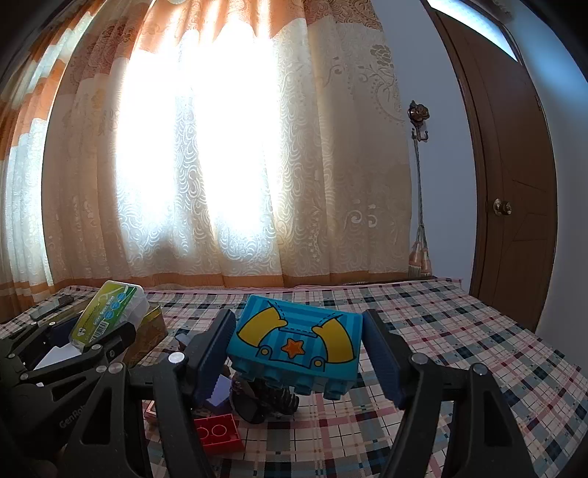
Range to pixel column 175, row 289?
about 50.0 centimetres
From this vantage point, how far off is the red brick at column 217, row 432?
about 13.4 centimetres
Work out whether the blue toy brick at column 297, row 342 or the floss-pick box at column 110, row 312 is the more distant one.
the floss-pick box
